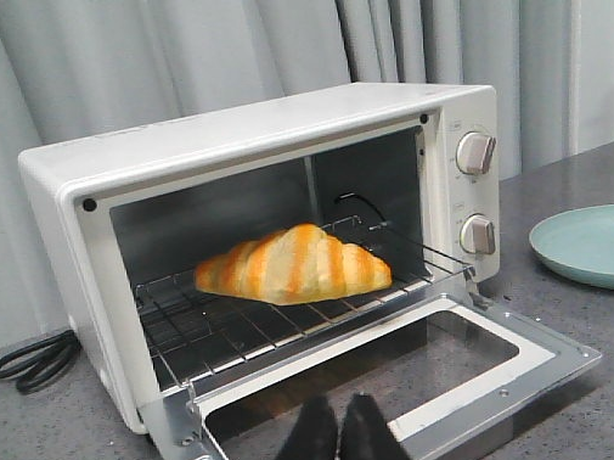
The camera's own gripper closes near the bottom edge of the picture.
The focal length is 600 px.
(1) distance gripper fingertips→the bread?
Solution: 0.320 m.
